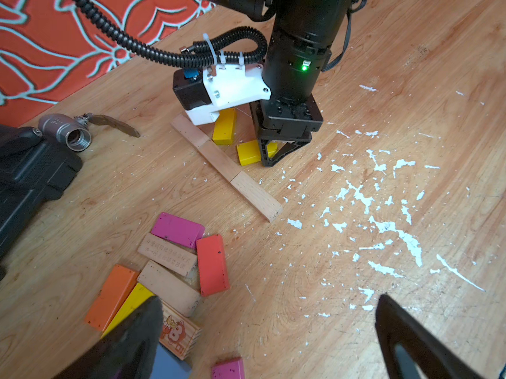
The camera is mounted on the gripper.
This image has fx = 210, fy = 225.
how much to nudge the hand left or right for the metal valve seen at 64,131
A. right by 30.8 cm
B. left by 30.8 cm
B.
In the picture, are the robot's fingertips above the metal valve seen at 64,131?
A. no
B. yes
A.
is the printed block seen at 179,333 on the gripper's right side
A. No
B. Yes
A.
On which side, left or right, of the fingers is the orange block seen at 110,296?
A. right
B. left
B.
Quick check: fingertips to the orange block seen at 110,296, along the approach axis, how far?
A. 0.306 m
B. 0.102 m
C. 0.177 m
B.
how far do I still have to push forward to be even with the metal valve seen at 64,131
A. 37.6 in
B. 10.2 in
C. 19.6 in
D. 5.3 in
B.
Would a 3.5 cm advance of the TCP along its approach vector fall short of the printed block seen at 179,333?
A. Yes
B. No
A.
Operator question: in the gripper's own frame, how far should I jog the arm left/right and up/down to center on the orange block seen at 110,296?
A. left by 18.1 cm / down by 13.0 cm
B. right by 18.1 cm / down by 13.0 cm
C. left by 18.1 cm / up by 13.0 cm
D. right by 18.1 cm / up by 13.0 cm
A.
